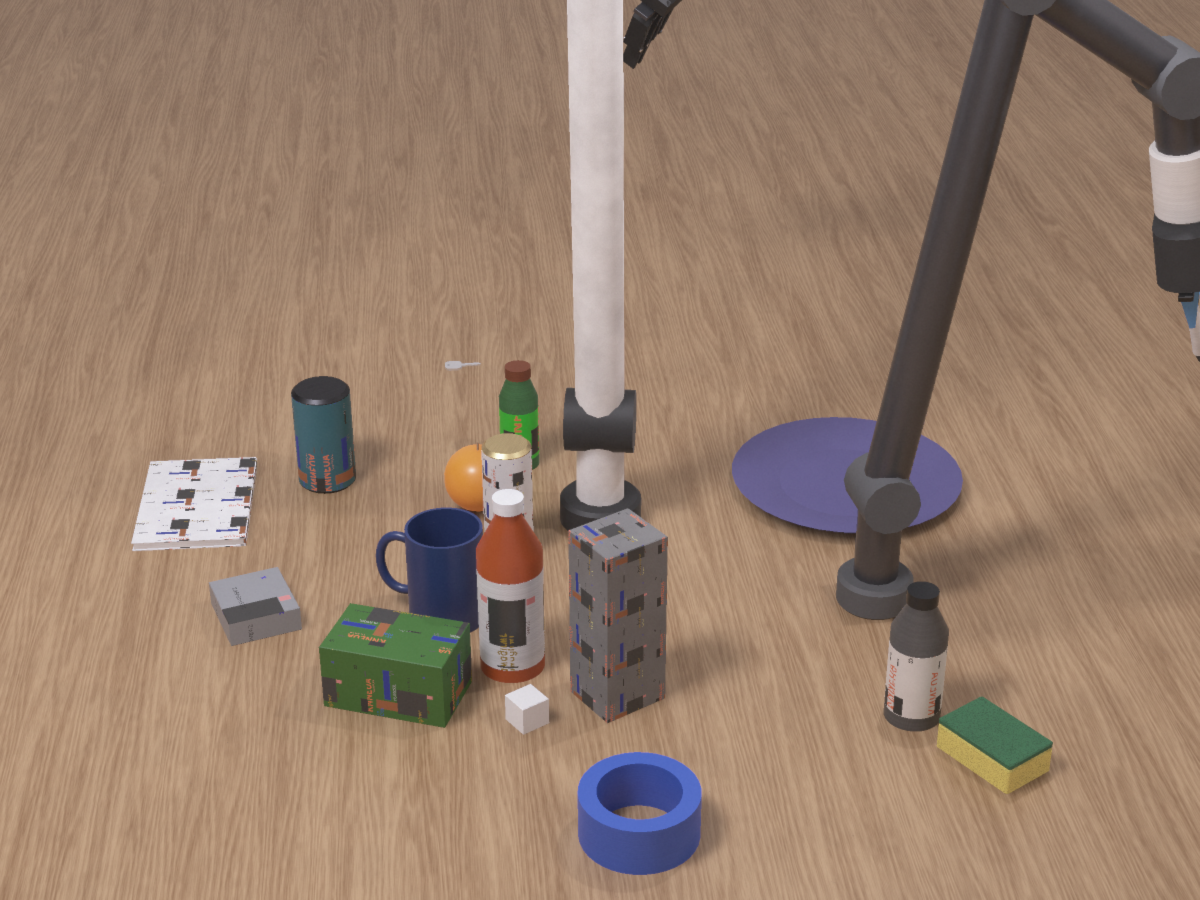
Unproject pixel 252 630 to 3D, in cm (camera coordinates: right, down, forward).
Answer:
(-35.3, 18.3, 200.6)

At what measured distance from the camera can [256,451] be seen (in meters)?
2.354

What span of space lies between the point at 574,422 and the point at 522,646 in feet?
0.967

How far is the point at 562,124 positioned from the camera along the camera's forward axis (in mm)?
3319

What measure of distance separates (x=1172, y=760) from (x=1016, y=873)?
23.2cm

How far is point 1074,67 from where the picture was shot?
356.7 centimetres

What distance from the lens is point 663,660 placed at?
1902mm

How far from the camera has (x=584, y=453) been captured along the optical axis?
7.051 feet

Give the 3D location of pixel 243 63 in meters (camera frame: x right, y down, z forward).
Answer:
(-0.649, -0.704, 3.599)

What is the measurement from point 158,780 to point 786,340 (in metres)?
1.117

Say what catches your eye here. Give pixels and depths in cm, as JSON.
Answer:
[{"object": "box", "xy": [396, 665], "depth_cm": 186.6}]

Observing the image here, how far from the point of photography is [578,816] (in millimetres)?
1735

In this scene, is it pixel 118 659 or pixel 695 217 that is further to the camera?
pixel 695 217

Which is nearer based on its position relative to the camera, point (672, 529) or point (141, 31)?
point (672, 529)

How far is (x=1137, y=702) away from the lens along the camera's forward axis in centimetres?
192.0

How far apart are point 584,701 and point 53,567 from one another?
0.626 meters

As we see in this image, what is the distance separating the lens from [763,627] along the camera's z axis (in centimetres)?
203.2

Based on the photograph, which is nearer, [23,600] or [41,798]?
[41,798]
